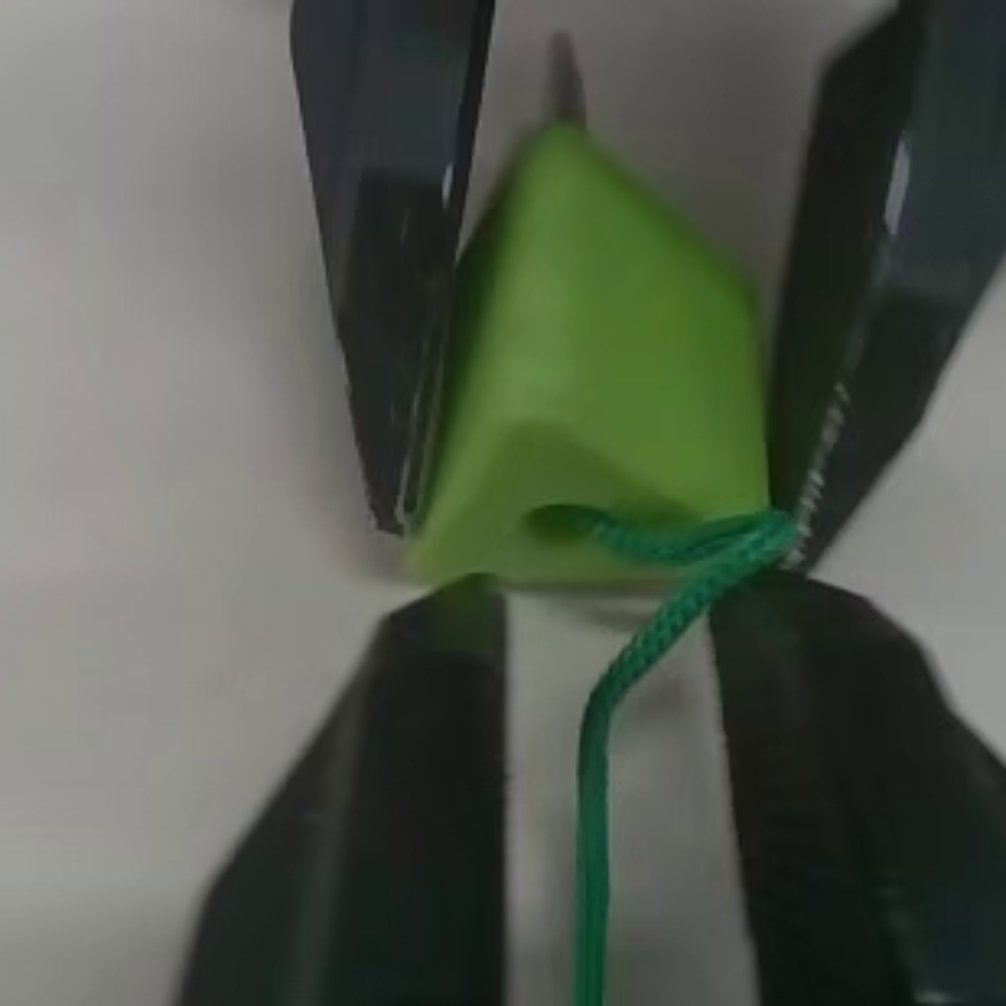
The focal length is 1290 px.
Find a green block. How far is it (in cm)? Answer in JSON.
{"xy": [607, 333], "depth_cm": 10.1}
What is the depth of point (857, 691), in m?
0.076
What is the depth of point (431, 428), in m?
0.104
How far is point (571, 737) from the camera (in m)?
0.107
